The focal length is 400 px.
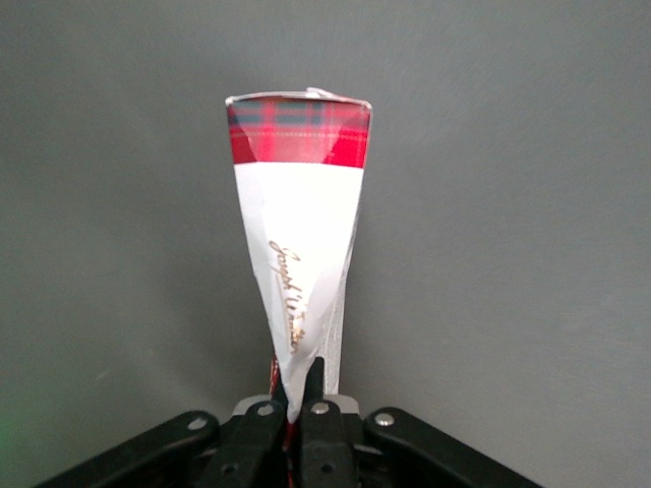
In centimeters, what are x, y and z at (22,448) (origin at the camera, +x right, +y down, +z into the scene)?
(-23.6, 15.4, 30.5)

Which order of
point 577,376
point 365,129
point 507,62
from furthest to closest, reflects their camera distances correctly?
point 577,376
point 507,62
point 365,129

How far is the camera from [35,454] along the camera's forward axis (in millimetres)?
305

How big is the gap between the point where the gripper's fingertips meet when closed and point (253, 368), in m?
0.127

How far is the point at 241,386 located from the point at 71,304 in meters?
0.136

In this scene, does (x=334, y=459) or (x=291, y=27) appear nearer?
(x=334, y=459)

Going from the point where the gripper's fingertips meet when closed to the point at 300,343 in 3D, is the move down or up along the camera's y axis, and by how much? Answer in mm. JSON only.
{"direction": "up", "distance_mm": 24}

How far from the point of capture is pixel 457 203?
9.86 inches

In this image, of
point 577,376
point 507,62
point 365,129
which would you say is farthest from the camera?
point 577,376

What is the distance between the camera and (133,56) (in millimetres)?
249

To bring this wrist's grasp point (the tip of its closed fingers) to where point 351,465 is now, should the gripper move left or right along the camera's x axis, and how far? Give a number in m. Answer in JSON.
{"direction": "right", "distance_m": 0.017}

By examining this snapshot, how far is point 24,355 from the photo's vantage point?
291mm

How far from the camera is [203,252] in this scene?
0.879 feet

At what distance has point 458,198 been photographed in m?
0.250

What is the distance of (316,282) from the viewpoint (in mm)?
121

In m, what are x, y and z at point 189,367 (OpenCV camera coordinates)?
(-0.100, 0.085, 0.283)

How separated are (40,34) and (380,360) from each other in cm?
30.8

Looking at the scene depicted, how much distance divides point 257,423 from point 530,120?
0.757ft

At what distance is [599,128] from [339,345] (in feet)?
0.694

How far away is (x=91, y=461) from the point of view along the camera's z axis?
0.094m

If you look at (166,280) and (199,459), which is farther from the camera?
(166,280)

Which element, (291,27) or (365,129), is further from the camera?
(291,27)

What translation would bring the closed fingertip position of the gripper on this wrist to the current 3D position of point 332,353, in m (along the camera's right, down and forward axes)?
(0.015, 0.017, 0.100)

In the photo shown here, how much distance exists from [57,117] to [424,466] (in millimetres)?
297

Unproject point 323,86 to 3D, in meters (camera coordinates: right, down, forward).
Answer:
(-0.003, -0.101, 0.244)

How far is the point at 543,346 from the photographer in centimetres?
26.1

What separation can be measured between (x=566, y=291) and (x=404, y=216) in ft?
0.381
